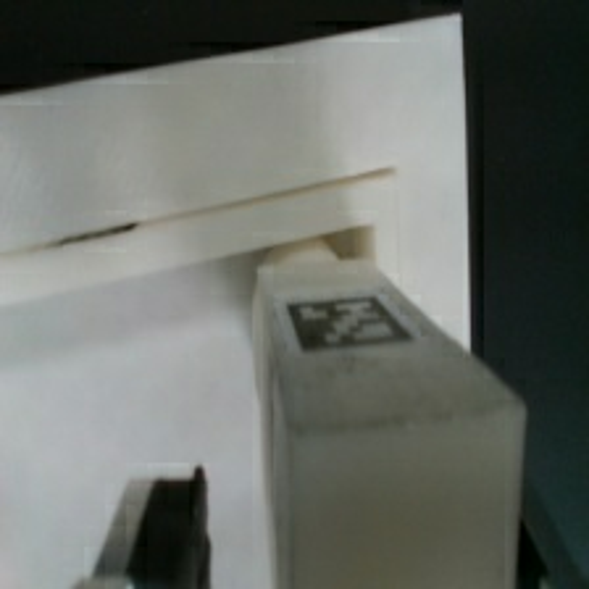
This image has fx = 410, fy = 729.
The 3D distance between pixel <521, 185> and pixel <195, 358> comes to one hundred nineteen millimetres.
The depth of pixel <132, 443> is one hundred thirty-eight millimetres.
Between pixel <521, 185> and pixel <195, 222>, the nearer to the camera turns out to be pixel <195, 222>.
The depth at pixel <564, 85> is one hundred forty-six millimetres.
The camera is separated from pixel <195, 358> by one hundred thirty-eight millimetres.
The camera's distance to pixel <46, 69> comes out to one hundred twenty-two millimetres.
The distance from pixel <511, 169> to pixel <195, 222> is one hundred ten millimetres.
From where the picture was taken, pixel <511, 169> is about one hundred forty-seven millimetres away.
